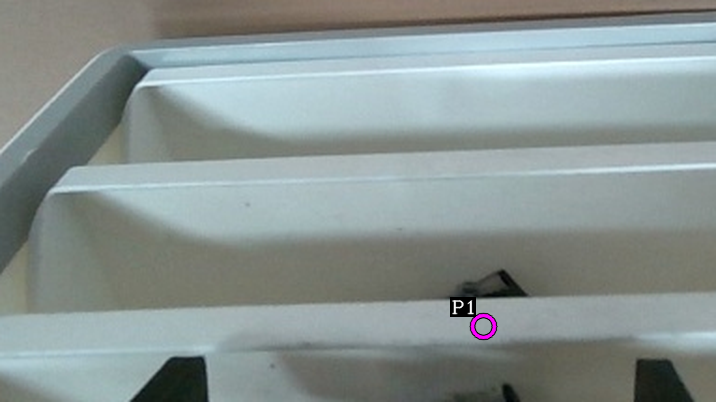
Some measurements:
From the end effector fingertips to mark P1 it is 0.025 m.
